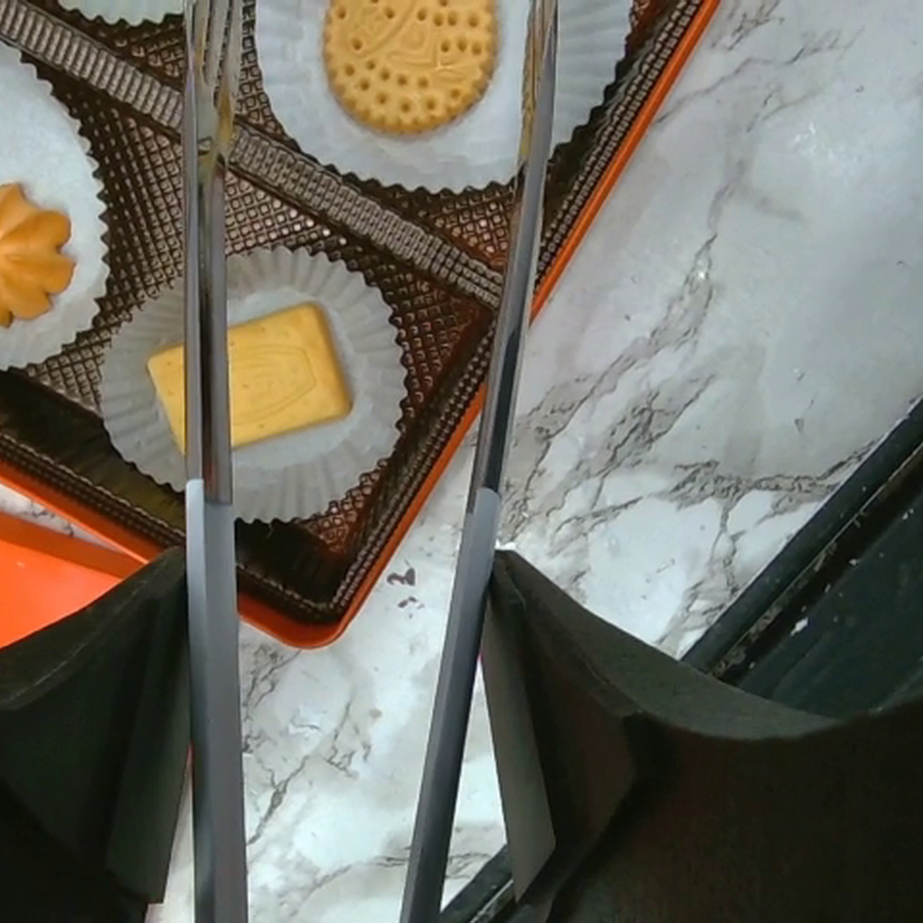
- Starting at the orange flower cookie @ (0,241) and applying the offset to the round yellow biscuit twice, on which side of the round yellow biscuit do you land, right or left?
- right
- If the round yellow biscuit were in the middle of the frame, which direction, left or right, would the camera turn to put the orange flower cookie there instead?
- left
